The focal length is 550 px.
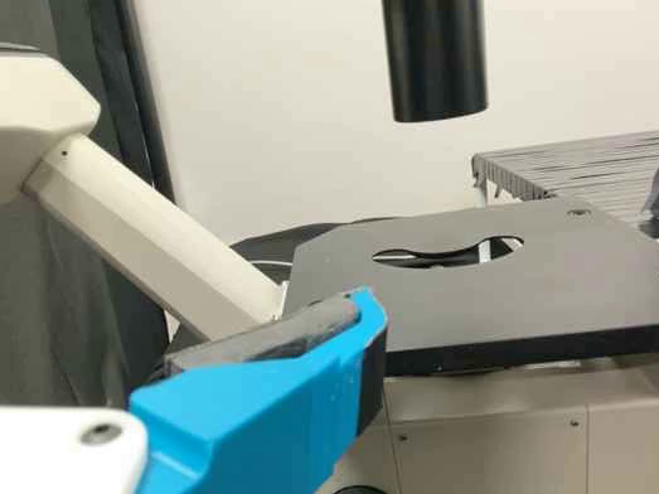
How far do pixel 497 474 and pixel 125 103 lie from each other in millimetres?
890

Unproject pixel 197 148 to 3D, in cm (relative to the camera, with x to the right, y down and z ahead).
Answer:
(-24.1, -18.0, 98.7)

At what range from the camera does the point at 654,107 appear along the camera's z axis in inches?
35.35

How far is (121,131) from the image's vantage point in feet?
3.189

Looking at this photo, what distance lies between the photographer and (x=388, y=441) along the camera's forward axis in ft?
0.909

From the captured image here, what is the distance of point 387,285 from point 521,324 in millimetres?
75

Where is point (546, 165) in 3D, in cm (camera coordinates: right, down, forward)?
(24.3, -9.2, 63.3)

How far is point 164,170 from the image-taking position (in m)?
0.995

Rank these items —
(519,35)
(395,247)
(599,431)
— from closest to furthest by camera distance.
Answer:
1. (599,431)
2. (395,247)
3. (519,35)

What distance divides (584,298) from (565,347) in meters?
0.032

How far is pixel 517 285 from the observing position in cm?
26.3

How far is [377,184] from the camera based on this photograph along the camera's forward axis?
97.4cm

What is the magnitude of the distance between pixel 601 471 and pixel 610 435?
0.019m

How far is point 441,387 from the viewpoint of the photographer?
0.899ft

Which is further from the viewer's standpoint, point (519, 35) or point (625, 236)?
point (519, 35)

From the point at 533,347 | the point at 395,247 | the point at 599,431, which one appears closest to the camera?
the point at 533,347

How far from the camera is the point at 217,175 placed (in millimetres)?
999

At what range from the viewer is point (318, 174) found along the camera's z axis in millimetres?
980

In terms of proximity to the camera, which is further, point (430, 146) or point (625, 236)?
point (430, 146)

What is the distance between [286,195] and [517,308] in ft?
2.560

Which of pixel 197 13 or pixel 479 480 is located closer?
pixel 479 480

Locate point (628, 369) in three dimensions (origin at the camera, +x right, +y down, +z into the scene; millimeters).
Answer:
(148, 61, 286)

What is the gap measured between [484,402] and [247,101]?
31.06 inches
